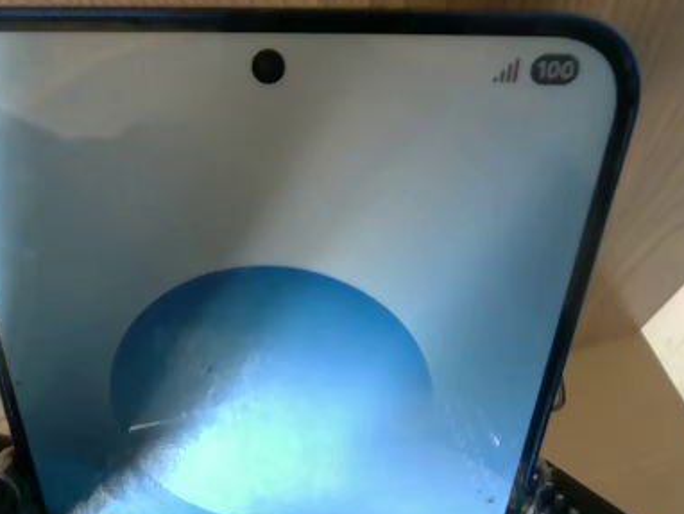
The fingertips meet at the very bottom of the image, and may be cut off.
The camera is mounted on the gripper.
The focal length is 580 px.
Prompt: how far from the phone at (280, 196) are the gripper tips right now
Response: about 5.0 cm

